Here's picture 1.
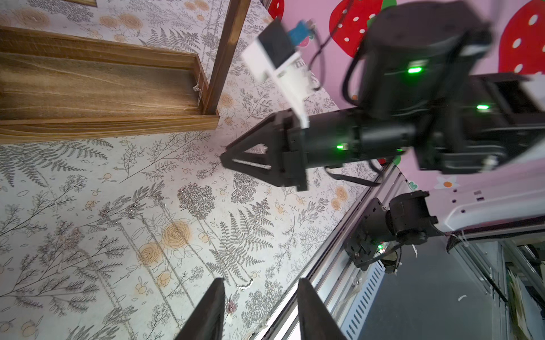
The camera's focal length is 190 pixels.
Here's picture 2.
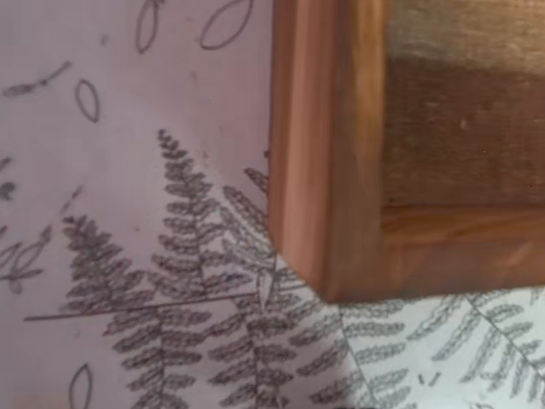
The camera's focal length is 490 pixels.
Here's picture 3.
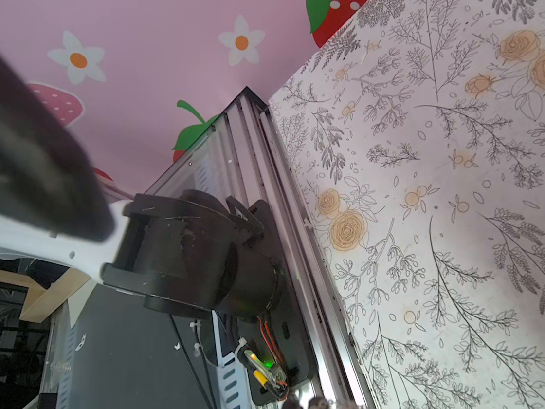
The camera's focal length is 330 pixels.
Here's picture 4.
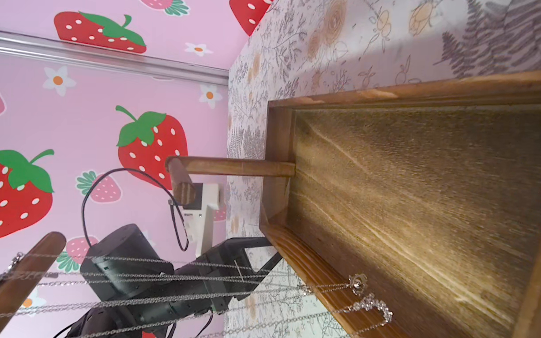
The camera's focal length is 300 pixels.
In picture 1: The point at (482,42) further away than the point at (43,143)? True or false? False.
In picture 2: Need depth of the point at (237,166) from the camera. Around 3.8 inches.
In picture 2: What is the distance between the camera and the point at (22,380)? Around 3.8 inches.
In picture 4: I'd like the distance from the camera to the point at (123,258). Around 12.4 inches.
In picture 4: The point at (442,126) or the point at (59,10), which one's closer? The point at (442,126).
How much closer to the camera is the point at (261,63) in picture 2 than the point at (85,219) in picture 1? 6.3 inches.
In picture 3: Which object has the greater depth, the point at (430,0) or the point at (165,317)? The point at (165,317).
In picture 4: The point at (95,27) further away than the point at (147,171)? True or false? False.
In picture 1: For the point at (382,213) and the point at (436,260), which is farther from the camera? The point at (436,260).
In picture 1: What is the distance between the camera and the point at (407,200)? Around 14.9 inches.
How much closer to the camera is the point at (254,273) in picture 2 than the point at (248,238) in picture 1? 9.3 inches.
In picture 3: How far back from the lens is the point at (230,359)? Around 13.3 inches.
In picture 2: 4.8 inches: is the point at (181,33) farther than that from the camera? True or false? False.
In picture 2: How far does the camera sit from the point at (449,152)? Around 3.8 inches.
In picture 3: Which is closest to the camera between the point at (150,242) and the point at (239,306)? The point at (150,242).
